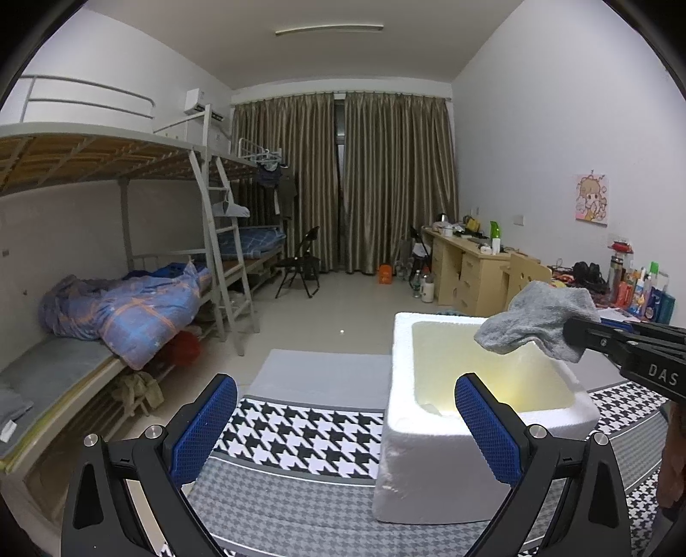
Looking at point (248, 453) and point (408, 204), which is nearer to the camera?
point (248, 453)

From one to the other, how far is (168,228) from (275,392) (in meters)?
2.685

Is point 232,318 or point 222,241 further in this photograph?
point 222,241

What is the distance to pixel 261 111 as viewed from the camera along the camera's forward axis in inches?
118.87

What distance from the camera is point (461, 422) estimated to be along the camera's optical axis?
137 mm

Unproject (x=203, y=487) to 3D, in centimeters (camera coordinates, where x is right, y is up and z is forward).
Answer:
(-16.0, -21.3, 20.9)

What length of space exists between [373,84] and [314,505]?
13.756ft

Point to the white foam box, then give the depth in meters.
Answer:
(399, 429), 0.138 meters

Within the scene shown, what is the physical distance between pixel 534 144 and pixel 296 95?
3.152 m

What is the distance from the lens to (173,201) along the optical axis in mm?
2260

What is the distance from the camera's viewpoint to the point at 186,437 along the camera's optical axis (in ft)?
0.205

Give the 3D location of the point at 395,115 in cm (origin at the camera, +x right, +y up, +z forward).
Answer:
(70.5, 252.5, 296.1)

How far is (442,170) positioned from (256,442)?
3.793 meters

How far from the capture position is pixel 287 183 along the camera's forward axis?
314.1 cm

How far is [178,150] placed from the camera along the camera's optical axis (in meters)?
1.242

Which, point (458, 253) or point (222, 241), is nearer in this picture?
point (458, 253)

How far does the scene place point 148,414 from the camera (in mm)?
1077

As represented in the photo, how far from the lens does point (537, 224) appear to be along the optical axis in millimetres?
1574
